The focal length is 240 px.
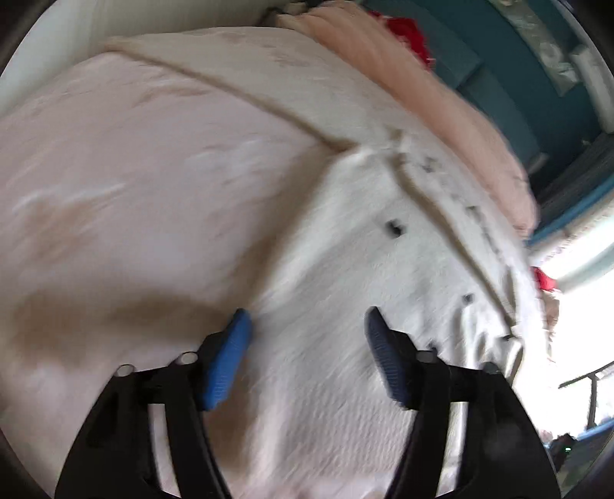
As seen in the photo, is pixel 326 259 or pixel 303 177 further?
pixel 303 177

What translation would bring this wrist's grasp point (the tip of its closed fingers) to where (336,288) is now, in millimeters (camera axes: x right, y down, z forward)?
(20, -11, 20)

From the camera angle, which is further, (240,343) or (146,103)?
(146,103)

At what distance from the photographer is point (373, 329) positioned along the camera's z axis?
0.337 ft

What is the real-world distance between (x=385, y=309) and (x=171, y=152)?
0.19m

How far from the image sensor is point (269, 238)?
5.99 inches

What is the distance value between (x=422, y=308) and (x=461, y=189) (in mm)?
492

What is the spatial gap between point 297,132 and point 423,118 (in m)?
0.73

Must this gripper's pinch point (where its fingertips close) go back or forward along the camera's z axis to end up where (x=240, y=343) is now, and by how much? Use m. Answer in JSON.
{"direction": "back", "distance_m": 0.034}

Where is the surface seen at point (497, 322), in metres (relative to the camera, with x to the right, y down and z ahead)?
(0.291, 0.108, 0.256)

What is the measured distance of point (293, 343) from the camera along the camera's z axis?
0.12 meters

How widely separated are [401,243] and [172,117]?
9.07 inches

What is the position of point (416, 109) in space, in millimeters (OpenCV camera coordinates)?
(400, -511, 674)

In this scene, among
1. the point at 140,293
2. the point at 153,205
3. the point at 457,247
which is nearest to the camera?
the point at 140,293

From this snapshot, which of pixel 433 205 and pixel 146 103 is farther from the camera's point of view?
pixel 433 205

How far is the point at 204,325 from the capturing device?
108mm

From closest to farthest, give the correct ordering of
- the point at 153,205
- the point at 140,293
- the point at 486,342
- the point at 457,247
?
the point at 140,293, the point at 153,205, the point at 486,342, the point at 457,247

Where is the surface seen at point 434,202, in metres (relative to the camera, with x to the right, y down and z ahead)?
(0.171, -0.065, 0.276)

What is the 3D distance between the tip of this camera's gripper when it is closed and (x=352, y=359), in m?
0.04

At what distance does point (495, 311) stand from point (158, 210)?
0.43 metres

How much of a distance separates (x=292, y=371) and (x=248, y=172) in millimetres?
139

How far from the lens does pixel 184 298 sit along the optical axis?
10.8cm

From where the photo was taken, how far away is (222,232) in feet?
0.45

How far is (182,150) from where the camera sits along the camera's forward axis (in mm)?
144

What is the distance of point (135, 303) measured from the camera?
93 mm

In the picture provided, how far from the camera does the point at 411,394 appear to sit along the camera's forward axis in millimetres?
62

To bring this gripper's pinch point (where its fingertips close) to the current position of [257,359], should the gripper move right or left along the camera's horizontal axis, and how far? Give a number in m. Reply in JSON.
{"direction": "left", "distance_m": 0.024}
